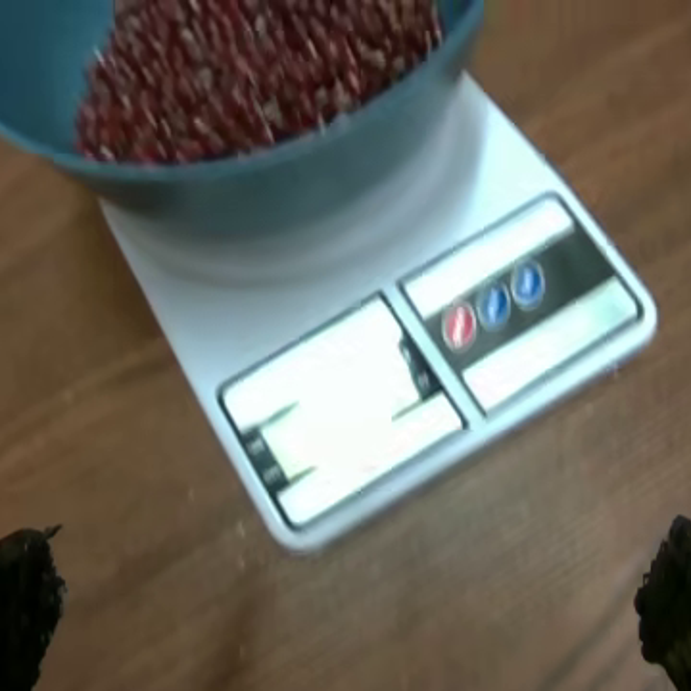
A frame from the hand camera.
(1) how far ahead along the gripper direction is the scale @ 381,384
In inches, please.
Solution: Approx. 4.5 inches
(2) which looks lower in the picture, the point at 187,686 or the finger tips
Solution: The point at 187,686
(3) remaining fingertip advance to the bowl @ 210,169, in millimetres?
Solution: Approx. 78 millimetres
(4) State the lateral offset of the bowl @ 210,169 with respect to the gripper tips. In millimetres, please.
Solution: 35 millimetres to the left
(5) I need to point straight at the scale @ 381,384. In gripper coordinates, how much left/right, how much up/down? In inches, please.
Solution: 0.3 inches to the right, 1.3 inches down
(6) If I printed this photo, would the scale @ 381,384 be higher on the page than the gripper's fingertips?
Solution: Yes
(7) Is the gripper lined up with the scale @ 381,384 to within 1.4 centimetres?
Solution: No
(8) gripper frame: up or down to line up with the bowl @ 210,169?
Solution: Up
